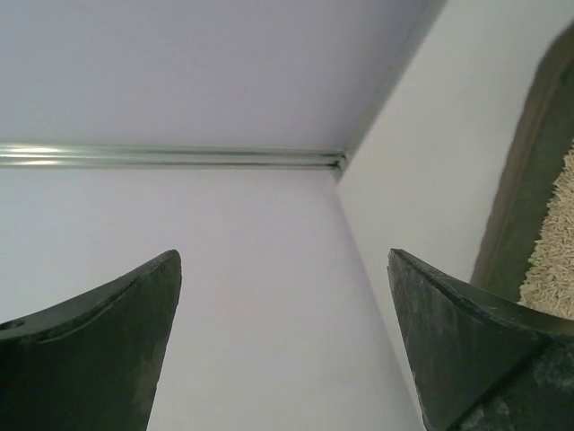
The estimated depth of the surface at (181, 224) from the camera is 57.8 cm.
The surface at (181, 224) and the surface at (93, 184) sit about 15.8 cm from each other.
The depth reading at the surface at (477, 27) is 37.0 cm.
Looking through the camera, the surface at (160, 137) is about 59.0 cm away.
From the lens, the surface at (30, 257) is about 48.1 cm away.
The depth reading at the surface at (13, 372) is 5.9 cm.
